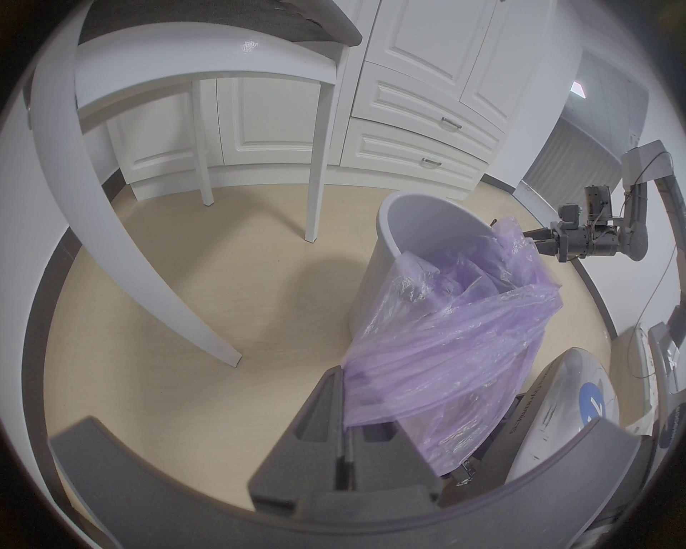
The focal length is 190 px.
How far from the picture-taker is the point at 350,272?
44.2 cm

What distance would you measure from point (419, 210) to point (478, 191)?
1.50 metres

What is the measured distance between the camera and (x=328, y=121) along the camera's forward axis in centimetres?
25.0

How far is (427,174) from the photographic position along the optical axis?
72.9 cm

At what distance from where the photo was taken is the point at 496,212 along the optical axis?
1023 mm

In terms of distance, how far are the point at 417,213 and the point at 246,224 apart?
439 millimetres

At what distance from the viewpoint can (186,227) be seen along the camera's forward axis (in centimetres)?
42.3

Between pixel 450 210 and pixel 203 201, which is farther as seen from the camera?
pixel 203 201

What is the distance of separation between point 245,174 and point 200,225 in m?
0.25

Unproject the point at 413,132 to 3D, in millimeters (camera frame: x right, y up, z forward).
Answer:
(261, 526, 553)

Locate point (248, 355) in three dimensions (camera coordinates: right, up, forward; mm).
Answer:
(-165, -141, 286)

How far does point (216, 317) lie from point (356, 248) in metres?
0.37

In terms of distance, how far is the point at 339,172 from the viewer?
2.128 feet

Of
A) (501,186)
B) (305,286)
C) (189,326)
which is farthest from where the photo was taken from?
(501,186)

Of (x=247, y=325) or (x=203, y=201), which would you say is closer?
(x=247, y=325)

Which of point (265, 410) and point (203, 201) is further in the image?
point (203, 201)

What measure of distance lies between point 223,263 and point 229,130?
0.41 meters

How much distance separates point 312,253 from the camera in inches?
17.91

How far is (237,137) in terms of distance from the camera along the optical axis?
1.425 feet

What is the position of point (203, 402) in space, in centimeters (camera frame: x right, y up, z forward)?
(-22.7, -20.8, 22.0)

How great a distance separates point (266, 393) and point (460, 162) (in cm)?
108.4

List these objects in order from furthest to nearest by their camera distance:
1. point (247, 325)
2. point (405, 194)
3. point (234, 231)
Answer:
point (234, 231) > point (247, 325) > point (405, 194)

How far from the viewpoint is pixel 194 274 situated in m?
0.35
